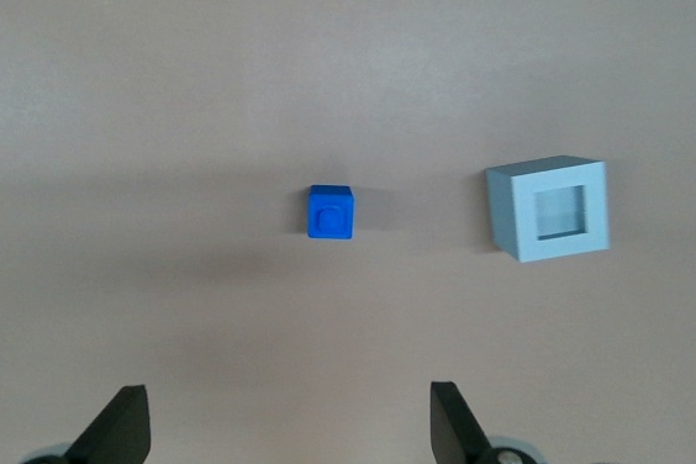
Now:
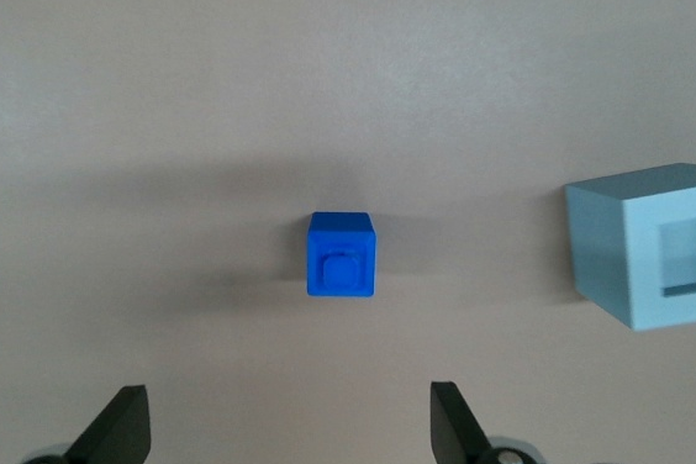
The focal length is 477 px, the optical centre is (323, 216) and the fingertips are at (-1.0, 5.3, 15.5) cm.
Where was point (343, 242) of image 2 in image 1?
[332, 201]
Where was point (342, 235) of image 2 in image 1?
[332, 197]
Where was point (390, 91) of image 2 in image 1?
[366, 102]
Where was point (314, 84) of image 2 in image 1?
[313, 96]
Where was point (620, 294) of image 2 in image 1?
[513, 240]
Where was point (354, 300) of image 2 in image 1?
[339, 242]
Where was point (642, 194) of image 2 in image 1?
[524, 173]
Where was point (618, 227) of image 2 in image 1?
[510, 195]
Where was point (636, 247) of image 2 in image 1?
[520, 208]
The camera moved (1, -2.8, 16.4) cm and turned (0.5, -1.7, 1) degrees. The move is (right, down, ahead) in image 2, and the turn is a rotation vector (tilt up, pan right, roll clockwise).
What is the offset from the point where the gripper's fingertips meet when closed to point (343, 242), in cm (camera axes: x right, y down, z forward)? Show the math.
Match in image 1: (332, 201)
Lens distortion: small
Corrected for the turn = (332, 201) rotated by (-0.5, 1.7, -1) degrees = (346, 205)
Parallax in y = 205 - 242 = -37 px
Pixels from centre = 205 - 216 = -11 px
Depth = (focal length * move down - pixels from centre * move ahead) / parallax = (477 * (-2.8) - (-11) * 16.4) / (-37) = (-1335.6 - (-180.4)) / (-37) = -1155.2 / (-37) = 31.2 cm
Right of the camera = (x - centre x) * depth / focal length = (343 - 323) * 31.2 / 477 = 1.3 cm
Down from the camera = (y - centre y) * depth / focal length = (242 - 216) * 31.2 / 477 = 1.7 cm
From the fingertips = (right, down, depth) - fingertips = (1.3, 1.7, 31.2) - (-1.0, 5.3, 15.5) = (2.3, -3.6, 15.7) cm
Between the fingers? no
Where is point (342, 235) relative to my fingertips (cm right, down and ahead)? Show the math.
Match in image 1: (332, 197)
Lens distortion: small
Corrected for the turn = (332, 197) rotated by (-0.5, 1.7, -1) degrees = (346, 201)
Parallax in y = 201 - 235 = -34 px
Pixels from centre = 201 - 216 = -15 px
Depth = (focal length * move down - pixels from centre * move ahead) / parallax = (477 * (-2.8) - (-15) * 16.4) / (-34) = (-1335.6 - (-246)) / (-34) = -1089.6 / (-34) = 32.0 cm
Right of the camera = (x - centre x) * depth / focal length = (342 - 323) * 32.0 / 477 = 1.3 cm
Down from the camera = (y - centre y) * depth / focal length = (235 - 216) * 32.0 / 477 = 1.3 cm
From the fingertips = (right, down, depth) - fingertips = (1.3, 1.3, 32.0) - (-1.0, 5.3, 15.5) = (2.3, -4.0, 16.5) cm
Between the fingers? no
